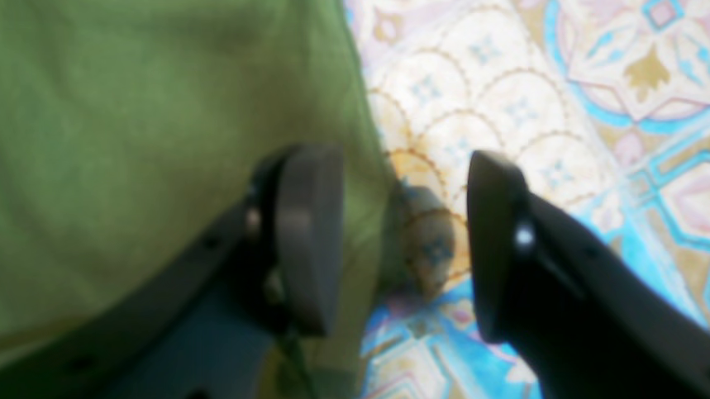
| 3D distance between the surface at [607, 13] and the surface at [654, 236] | 9 cm |
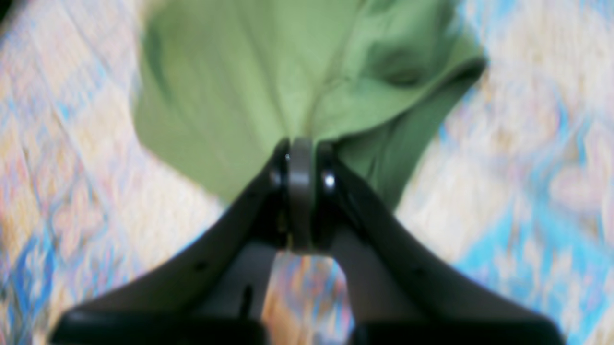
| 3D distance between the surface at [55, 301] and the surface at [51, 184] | 15 cm |
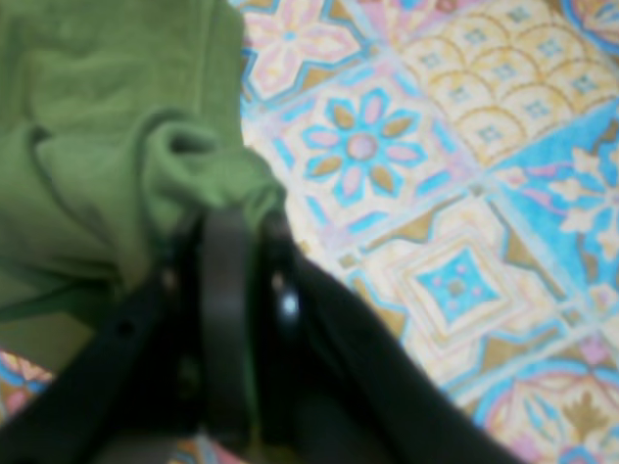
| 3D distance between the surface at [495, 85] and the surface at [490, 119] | 2 cm |
